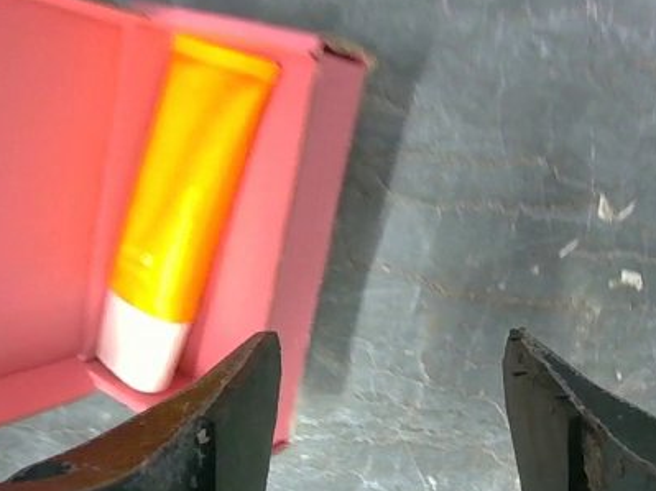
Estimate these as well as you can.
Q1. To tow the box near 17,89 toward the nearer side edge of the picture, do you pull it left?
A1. yes

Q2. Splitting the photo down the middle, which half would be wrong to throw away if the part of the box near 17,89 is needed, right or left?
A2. left

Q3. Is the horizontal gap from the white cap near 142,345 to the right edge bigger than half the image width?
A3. yes

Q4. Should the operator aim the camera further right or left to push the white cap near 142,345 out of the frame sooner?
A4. right

